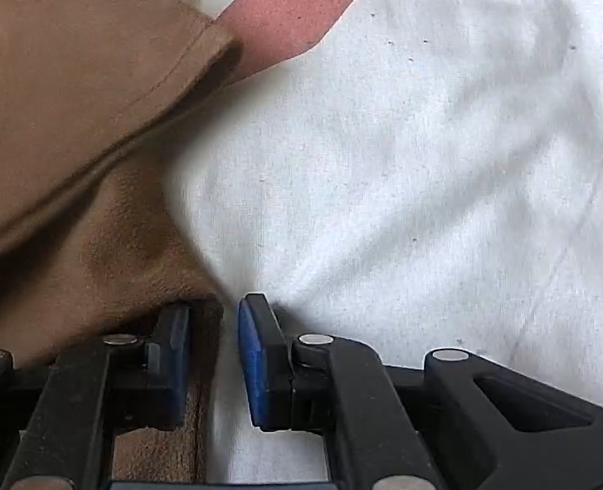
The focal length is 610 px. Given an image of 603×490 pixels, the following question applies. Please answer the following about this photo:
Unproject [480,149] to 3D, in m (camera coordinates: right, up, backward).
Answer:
(0.044, 0.022, -0.147)

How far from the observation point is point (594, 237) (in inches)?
5.15

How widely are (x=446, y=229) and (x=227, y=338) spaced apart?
57mm

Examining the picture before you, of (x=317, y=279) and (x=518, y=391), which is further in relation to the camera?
(x=317, y=279)

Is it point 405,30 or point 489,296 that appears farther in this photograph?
point 405,30

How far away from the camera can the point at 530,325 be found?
12.8 cm

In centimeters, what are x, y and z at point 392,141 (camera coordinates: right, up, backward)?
(2.3, 2.6, -15.6)

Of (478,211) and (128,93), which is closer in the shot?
(478,211)

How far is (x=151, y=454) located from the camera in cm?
12.8

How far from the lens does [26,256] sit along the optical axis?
0.521 ft

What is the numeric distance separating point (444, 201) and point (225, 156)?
6.3cm

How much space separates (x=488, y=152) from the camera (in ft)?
0.480

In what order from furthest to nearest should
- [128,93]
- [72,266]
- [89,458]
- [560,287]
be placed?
[128,93] → [72,266] → [560,287] → [89,458]

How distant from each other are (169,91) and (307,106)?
0.042 m

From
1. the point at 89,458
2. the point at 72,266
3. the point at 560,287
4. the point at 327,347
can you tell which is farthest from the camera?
the point at 72,266

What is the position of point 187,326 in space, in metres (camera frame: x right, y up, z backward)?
(-0.022, -0.017, -0.123)

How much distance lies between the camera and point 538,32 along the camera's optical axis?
15.4 centimetres

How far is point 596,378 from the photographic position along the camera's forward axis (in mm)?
119

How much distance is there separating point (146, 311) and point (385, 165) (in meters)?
0.068

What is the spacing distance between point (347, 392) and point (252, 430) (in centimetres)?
5.4

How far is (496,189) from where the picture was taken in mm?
142

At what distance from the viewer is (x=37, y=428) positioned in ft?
0.224
